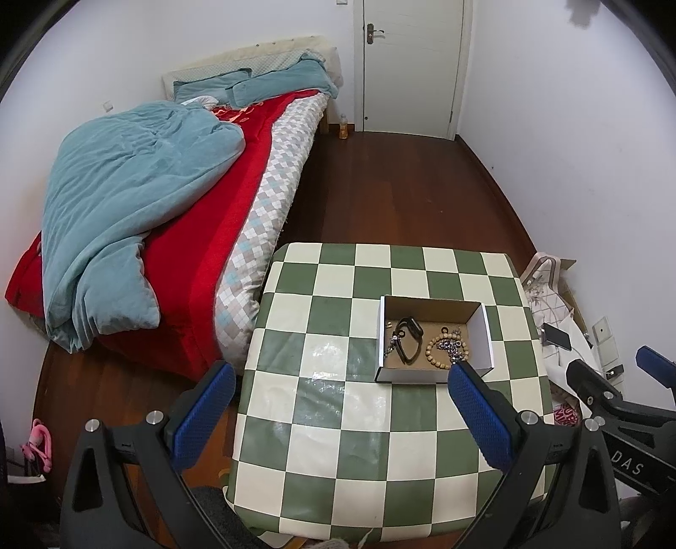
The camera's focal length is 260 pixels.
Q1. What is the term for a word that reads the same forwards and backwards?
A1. Such a word is called a palindrome.

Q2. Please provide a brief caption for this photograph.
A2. Robot grippers in a bedroom

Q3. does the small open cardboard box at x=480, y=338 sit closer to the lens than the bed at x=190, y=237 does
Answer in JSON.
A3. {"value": true}

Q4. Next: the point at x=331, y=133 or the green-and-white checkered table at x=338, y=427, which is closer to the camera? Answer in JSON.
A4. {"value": "green-and-white checkered table at x=338, y=427"}

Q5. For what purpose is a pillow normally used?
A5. A pillow is normally used to support the head during rest or sleep.

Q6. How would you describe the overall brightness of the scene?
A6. Well lit indoors

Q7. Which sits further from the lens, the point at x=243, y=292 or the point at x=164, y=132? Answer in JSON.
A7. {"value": "point at x=164, y=132"}

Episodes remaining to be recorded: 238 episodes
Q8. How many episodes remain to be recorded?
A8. 238 episodes

